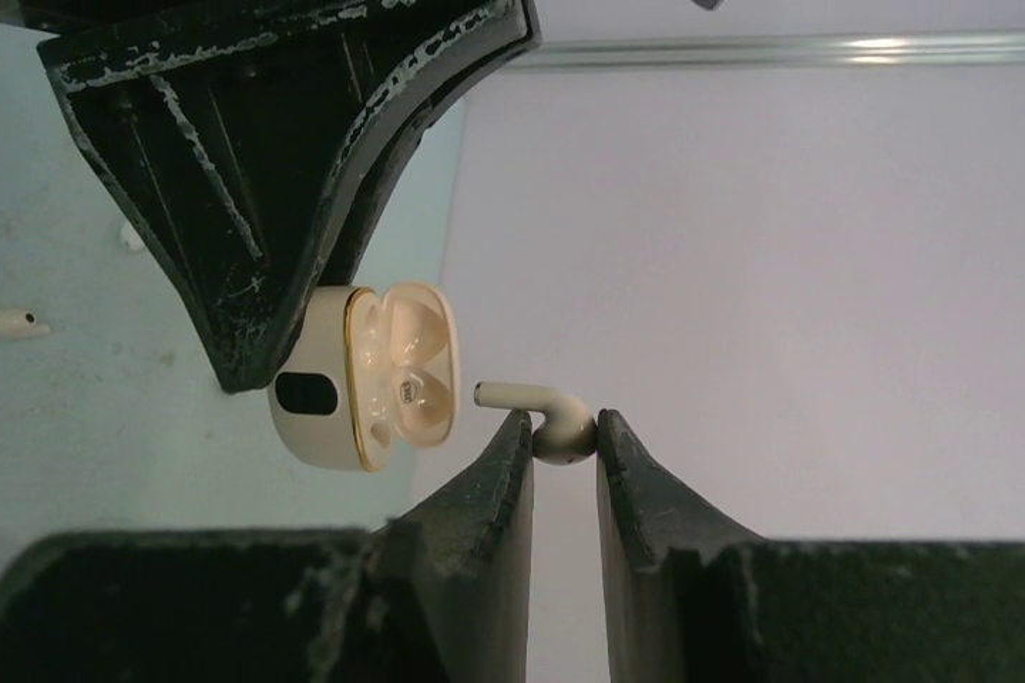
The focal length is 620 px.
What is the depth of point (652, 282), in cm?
82.5
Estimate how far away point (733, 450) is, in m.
0.755
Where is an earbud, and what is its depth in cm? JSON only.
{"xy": [13, 323], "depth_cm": 31.1}
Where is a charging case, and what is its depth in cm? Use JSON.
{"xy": [362, 392], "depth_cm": 16.6}
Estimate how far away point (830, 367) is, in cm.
75.9
